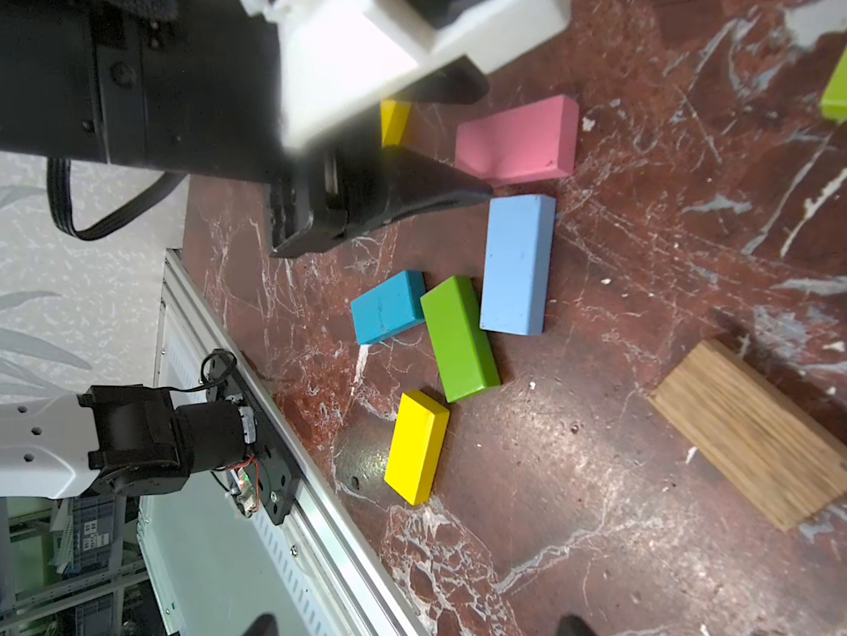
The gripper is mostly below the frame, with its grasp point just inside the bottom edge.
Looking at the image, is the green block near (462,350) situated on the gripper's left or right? right
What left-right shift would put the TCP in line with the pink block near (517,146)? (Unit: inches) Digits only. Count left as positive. -1.8
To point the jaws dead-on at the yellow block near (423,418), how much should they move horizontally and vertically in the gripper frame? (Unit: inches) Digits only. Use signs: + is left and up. [-0.1, -2.2]
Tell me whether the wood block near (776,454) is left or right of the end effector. right
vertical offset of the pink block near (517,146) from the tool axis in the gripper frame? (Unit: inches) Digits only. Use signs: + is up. 3.2
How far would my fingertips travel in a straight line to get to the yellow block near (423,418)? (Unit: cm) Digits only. 17.8
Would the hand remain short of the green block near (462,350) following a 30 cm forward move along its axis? nope
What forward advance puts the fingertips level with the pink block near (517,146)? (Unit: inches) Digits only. 6.7
